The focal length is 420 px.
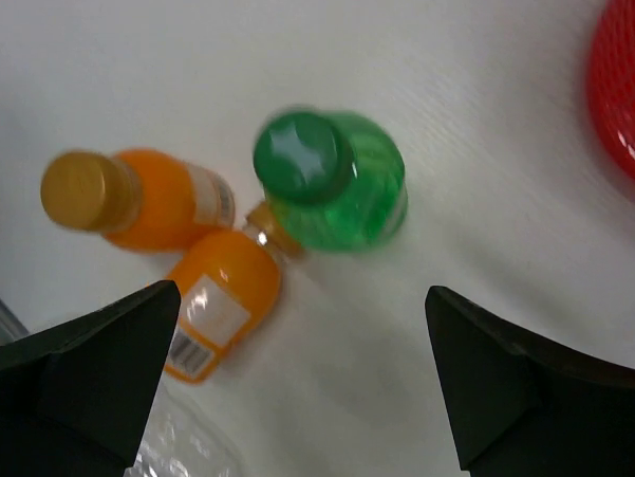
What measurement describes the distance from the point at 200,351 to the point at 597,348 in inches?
9.43

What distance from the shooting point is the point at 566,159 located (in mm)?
254

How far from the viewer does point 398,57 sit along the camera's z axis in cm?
28.2

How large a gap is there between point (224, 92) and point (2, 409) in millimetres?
282

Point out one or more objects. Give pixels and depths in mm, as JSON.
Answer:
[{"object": "green bottle", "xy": [334, 182], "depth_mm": 160}]

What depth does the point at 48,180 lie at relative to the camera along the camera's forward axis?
20.8 centimetres

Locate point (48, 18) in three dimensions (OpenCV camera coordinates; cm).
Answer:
(-23.2, -18.9, 35.8)

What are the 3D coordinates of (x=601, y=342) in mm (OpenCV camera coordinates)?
(171, 62, 245)

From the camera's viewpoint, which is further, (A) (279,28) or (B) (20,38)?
(B) (20,38)

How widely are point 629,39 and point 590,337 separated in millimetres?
172

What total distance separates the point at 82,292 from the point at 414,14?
329mm

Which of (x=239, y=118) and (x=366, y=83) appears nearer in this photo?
(x=366, y=83)

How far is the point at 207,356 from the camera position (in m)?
0.250

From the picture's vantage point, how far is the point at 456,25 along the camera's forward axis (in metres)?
0.274

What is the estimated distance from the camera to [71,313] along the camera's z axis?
1.115 feet

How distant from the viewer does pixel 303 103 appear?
0.298 metres

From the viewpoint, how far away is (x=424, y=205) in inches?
10.79

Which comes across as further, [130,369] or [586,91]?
[586,91]
